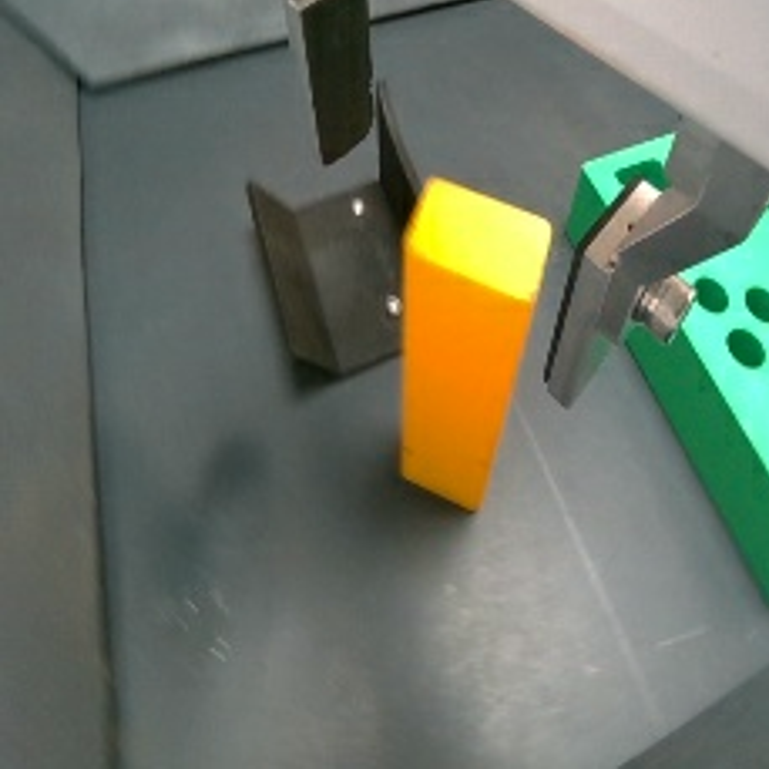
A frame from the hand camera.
Operator: The block length?
Robot: It's about 14.6 centimeters long.
Operator: Set the gripper width for the block: how wide is it?
Robot: Maybe 4.8 centimeters.
